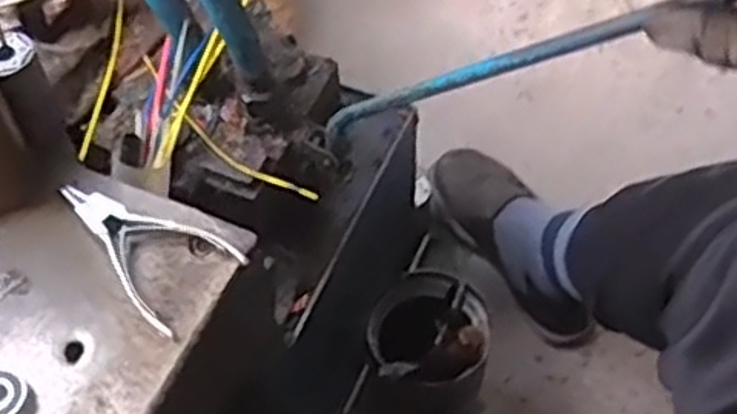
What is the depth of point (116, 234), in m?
0.589
